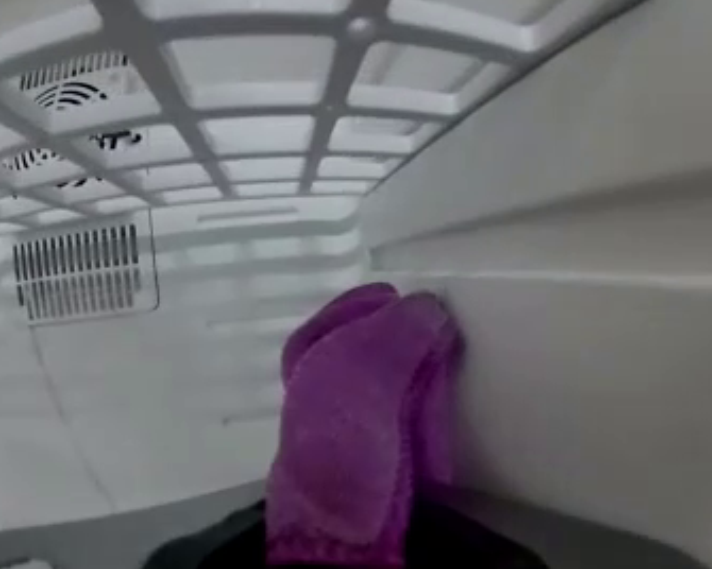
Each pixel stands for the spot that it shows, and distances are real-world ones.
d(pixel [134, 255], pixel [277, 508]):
15.8 cm
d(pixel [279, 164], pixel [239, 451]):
15.7 cm
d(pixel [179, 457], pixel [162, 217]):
14.1 cm
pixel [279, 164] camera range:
11.9 cm
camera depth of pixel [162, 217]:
16.4 cm
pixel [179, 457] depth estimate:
16.1 cm
